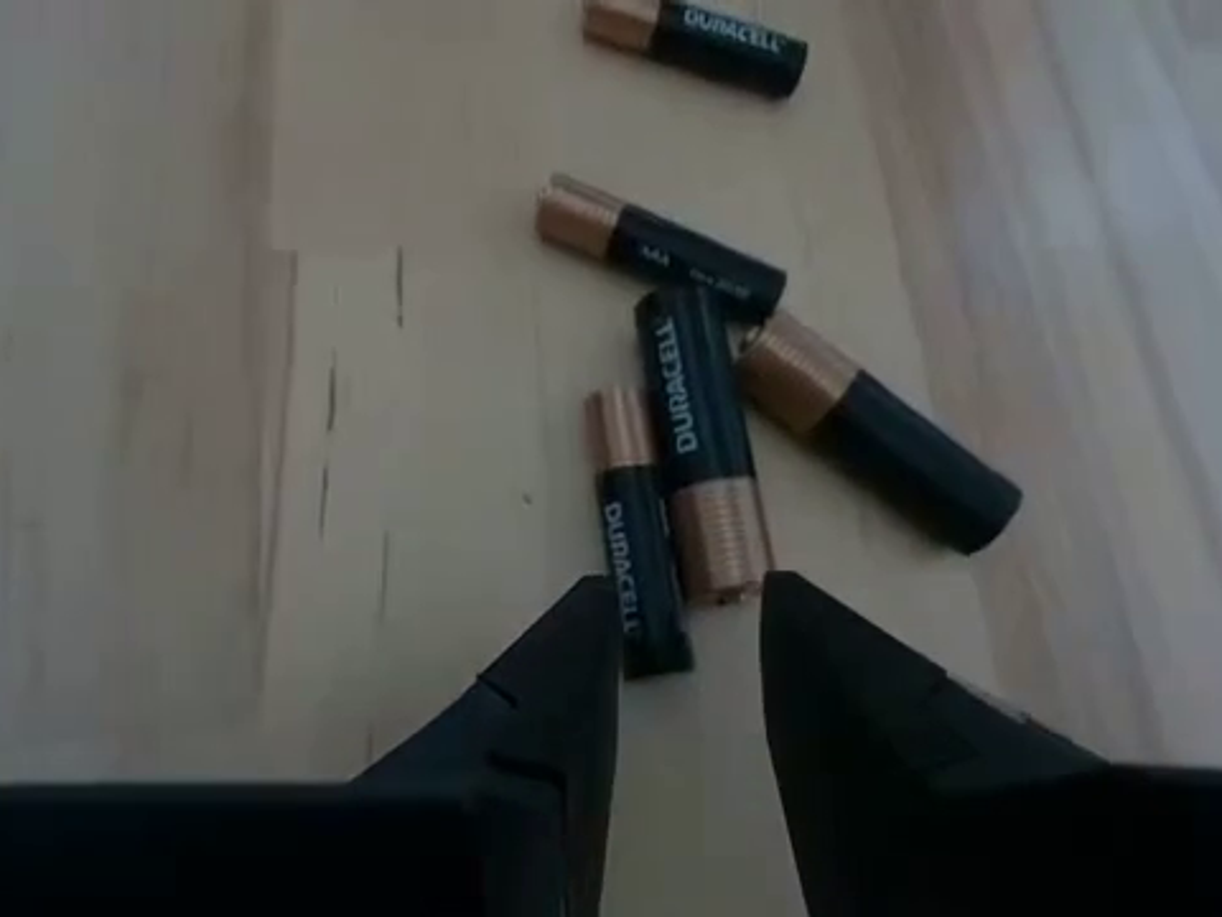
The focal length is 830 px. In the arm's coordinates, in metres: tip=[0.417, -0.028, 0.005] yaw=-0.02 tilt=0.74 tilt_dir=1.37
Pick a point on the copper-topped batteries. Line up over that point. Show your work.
Copper-topped batteries: pixel (696, 472)
Spot straight below the gripper: (659, 608)
Error right in the image ~ 0.005 m
Error up in the image ~ 0.019 m
Image right, in the arm's axes = (cos(yaw), sin(yaw)) = (cos(-0.02), sin(-0.02)) = (1.000, -0.020)
Image up, in the arm's axes = (-sin(yaw), cos(yaw)) = (0.020, 1.000)
Move = error right * image right + error up * image up = 0.005 * (1.000, -0.020) + 0.019 * (0.020, 1.000) = (0.005, 0.019) m
Goal = tip + move = (0.417, -0.028) + (0.005, 0.019) = (0.422, -0.009) m
Length of the move = sqrt(0.005**2 + 0.019**2) = 0.01965 m
Lined up already (within 0.02 m)? 0.01965 < 0.02, so yes
